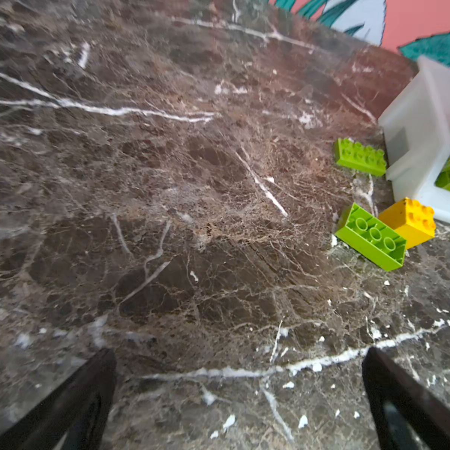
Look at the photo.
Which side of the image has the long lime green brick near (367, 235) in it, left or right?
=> right
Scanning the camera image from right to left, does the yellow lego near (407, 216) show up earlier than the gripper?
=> yes
